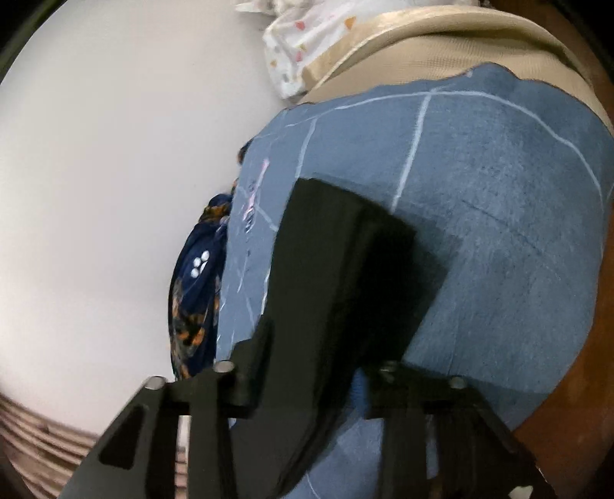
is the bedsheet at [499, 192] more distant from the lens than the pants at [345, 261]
Nope.
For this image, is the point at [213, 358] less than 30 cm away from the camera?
Nope.
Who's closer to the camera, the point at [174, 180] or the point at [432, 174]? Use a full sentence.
The nearer to the camera, of the point at [174, 180] and the point at [432, 174], is the point at [432, 174].
